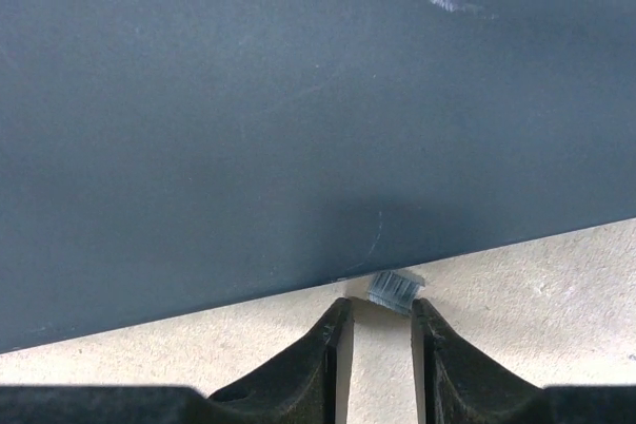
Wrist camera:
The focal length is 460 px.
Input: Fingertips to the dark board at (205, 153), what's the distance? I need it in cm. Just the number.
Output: 7.8
